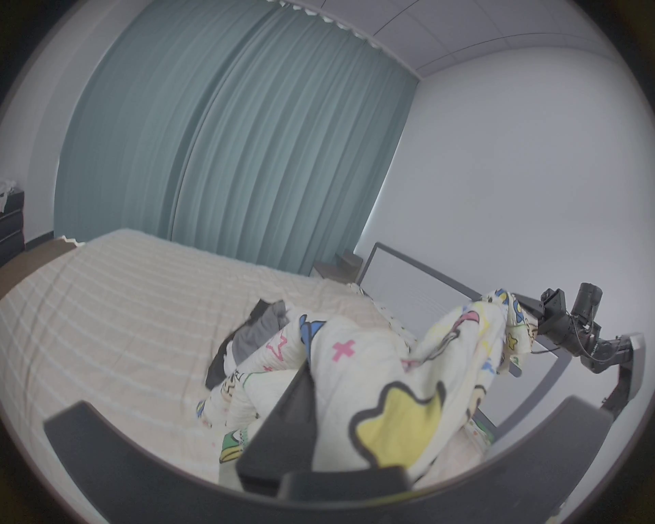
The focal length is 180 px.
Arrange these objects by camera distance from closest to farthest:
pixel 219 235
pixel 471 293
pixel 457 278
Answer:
pixel 471 293 < pixel 457 278 < pixel 219 235

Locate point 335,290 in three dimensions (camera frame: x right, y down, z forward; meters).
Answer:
(0.056, 0.202, 1.243)

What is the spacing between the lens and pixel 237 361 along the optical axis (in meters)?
0.416

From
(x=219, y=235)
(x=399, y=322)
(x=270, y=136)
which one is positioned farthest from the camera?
(x=219, y=235)

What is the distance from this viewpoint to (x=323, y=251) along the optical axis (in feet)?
5.885

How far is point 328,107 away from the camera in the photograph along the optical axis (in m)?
1.233

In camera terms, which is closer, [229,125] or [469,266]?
[469,266]

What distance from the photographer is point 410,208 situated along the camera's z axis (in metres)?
1.285

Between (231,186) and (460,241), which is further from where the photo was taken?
(231,186)

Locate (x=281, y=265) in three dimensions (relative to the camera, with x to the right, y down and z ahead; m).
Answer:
(-0.434, 0.034, 1.633)

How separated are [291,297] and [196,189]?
3.686 ft

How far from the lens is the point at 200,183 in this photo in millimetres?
1115

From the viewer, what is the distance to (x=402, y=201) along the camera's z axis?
4.534 feet

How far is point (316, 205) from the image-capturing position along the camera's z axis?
1.536m

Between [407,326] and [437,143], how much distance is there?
1.421m

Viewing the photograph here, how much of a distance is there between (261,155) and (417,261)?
4.575 ft

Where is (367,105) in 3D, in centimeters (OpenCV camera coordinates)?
(39.2, -151.1, 133.1)

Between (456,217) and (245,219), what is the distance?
153.5 centimetres

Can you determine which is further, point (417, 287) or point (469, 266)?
point (417, 287)

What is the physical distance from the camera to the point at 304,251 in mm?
1671

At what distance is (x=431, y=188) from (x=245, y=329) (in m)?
1.413

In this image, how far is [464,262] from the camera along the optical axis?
0.822 metres

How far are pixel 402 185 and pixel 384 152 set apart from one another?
47.0cm
